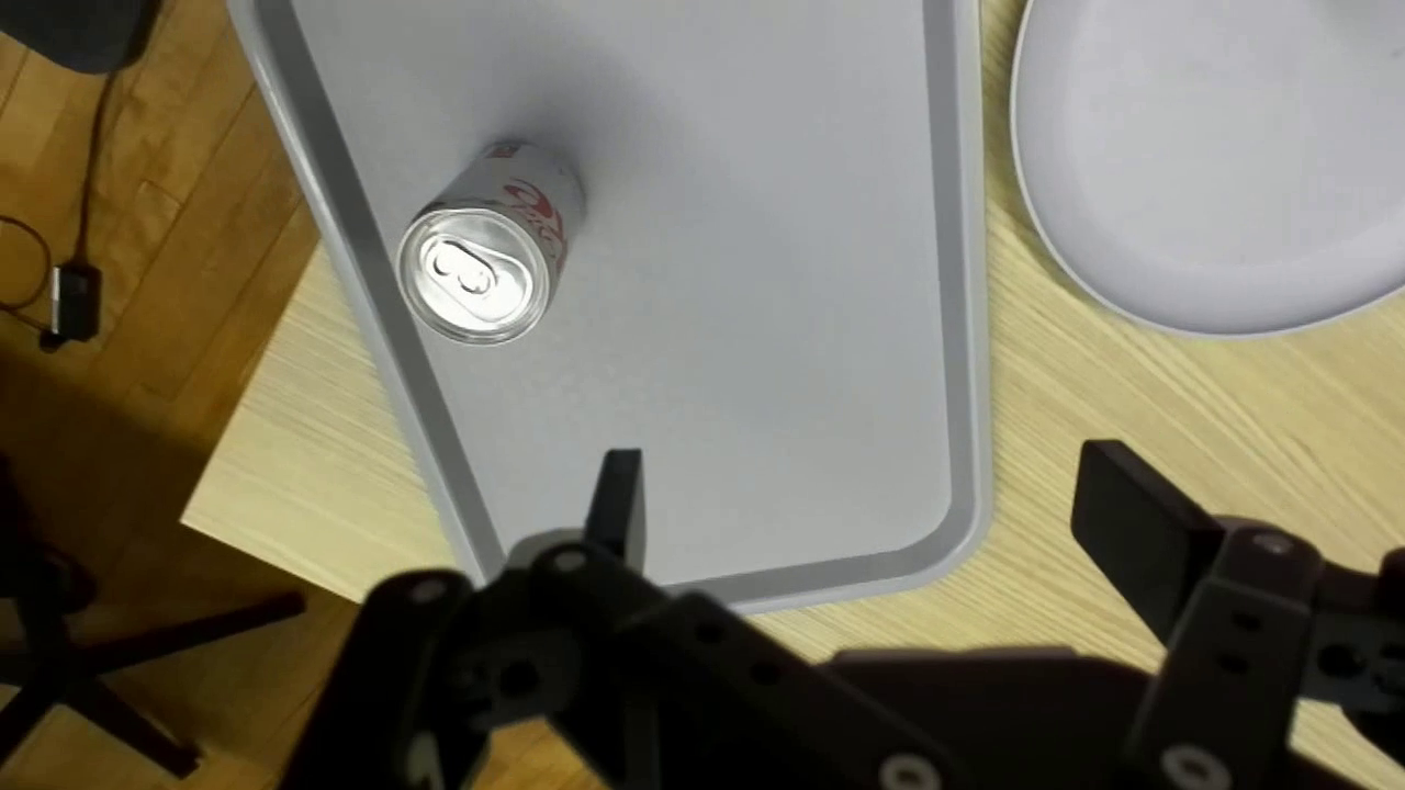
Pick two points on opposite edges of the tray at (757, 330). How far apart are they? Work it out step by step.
Actual size ~ 30.9 cm
Opposite edges: (351, 306), (986, 306)
Size in pixels = 986 - 351 = 635 px
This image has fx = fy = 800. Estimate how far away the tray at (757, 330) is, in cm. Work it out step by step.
Distance = focal length * actual size / size in pixels = 800 * 30.9 / 635 = 38.9 cm
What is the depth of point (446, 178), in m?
0.376
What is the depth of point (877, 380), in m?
0.427
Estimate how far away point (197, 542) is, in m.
1.379
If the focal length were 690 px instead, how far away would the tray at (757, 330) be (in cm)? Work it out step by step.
Distance = focal length * actual size / size in pixels = 690 * 30.9 / 635 = 33.6 cm
